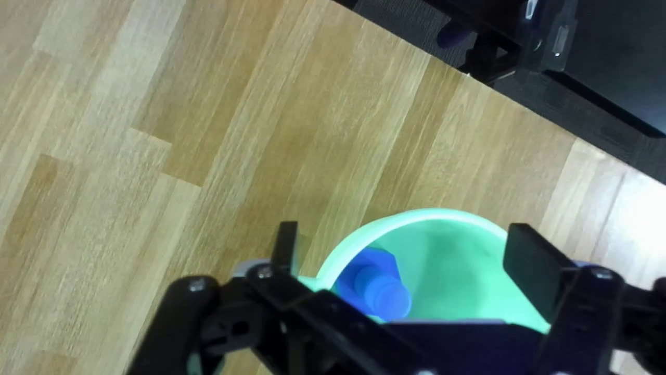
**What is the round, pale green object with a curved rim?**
A bowl or basin

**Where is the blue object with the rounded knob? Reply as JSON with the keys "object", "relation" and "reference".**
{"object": "blue object with a rounded knob", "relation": "in", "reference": "light green bowl"}

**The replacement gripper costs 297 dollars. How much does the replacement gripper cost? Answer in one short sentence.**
The replacement gripper costs 297 dollars.

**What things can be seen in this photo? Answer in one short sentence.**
A black gripper, a light green bowl, a blue object, a wood-patterned surface and some black equipment are in view.

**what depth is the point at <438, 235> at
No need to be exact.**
26 centimeters

